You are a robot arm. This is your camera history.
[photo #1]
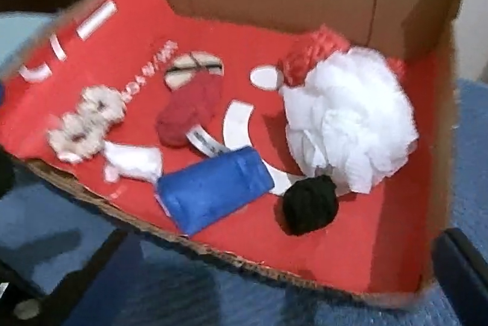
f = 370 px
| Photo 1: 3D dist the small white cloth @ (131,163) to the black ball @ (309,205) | 12.9 cm |
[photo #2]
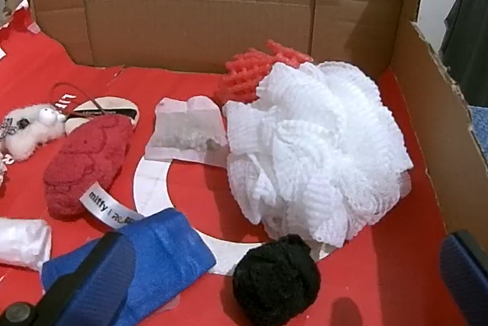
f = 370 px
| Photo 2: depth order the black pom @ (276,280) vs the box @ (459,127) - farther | the box |
